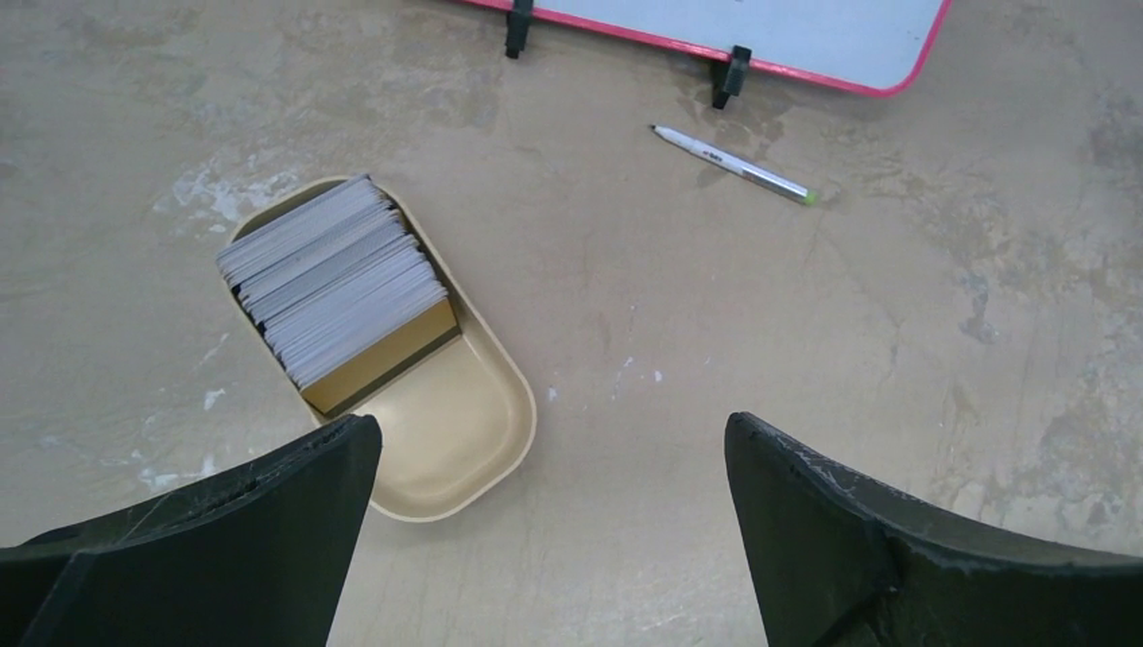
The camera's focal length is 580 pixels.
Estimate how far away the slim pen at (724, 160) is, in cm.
42.9
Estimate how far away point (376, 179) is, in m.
0.360
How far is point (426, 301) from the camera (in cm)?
29.7
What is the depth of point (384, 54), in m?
0.377
